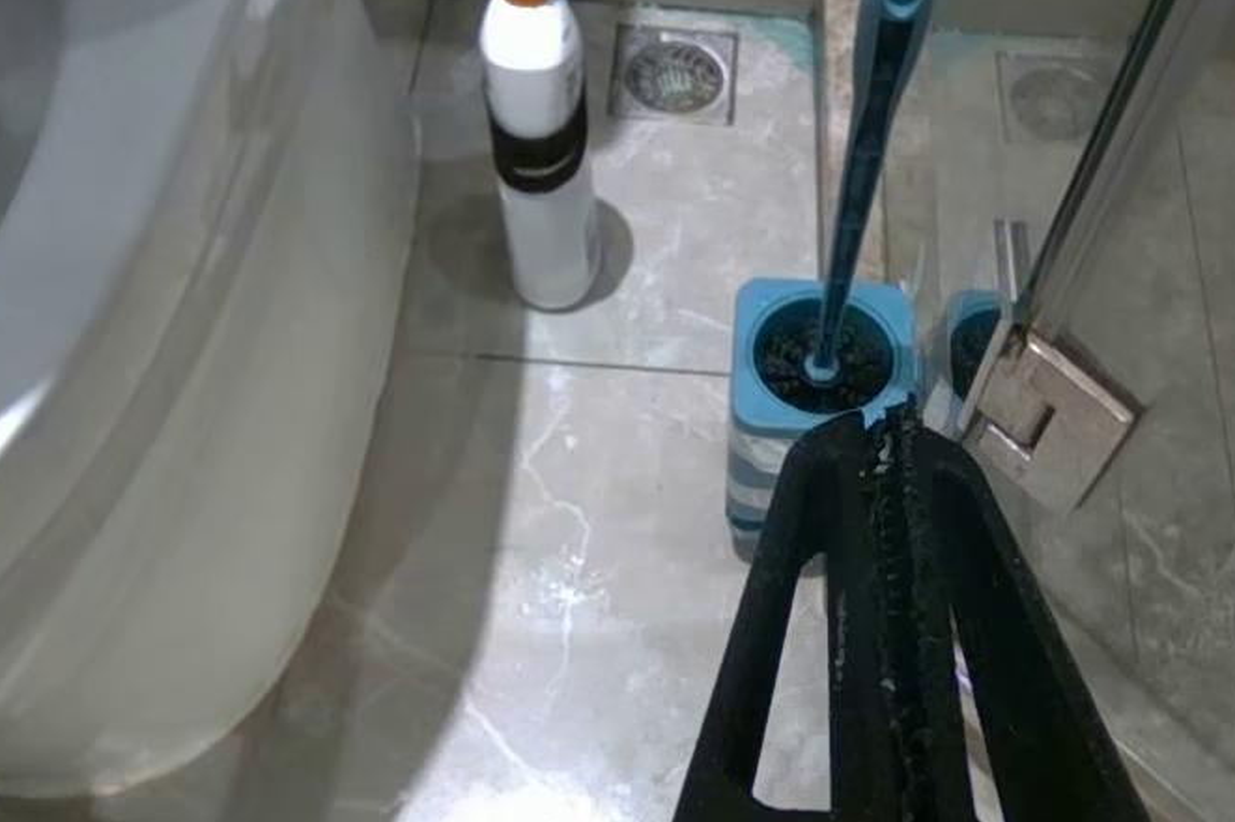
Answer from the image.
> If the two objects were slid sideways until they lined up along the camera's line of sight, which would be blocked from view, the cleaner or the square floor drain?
The square floor drain
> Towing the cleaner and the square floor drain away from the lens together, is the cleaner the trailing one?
Yes
